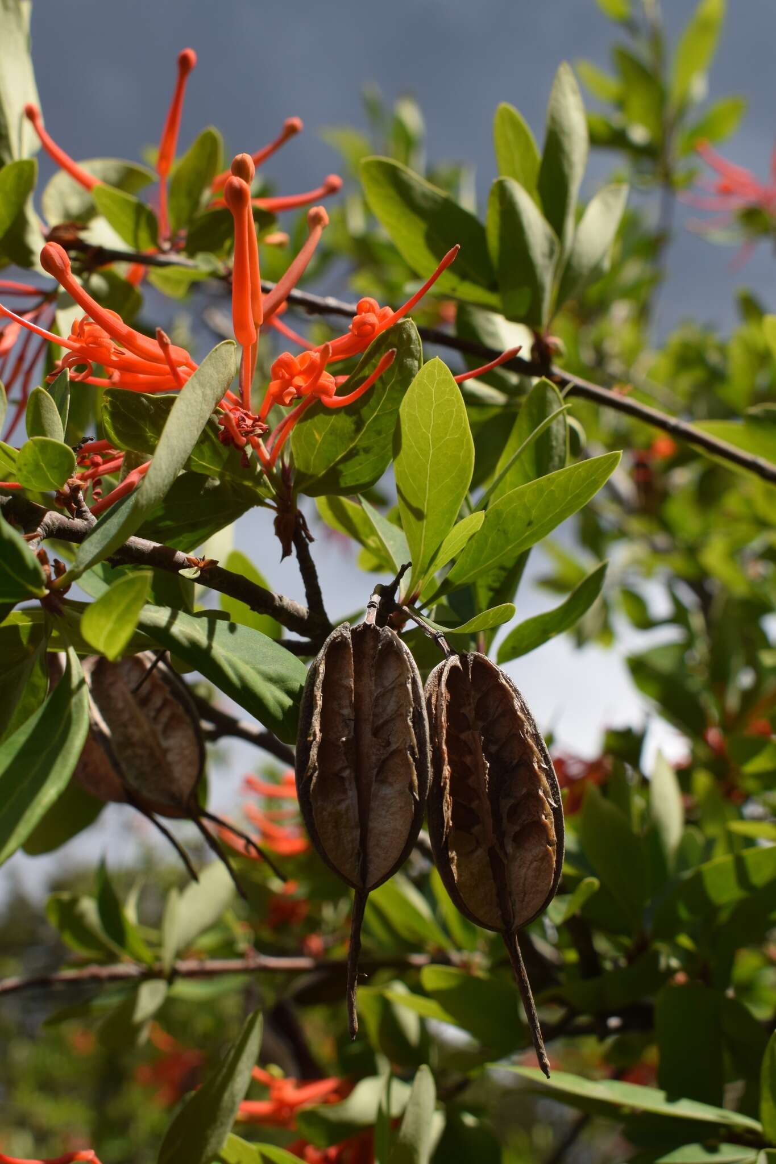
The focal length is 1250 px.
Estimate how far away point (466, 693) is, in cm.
14.4
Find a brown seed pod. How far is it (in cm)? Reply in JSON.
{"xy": [492, 807], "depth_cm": 14.1}
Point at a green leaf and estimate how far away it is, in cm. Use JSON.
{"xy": [629, 1099], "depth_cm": 17.6}
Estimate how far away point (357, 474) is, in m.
0.168
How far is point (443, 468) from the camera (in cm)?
15.6
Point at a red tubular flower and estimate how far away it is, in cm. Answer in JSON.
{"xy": [172, 133], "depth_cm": 21.1}
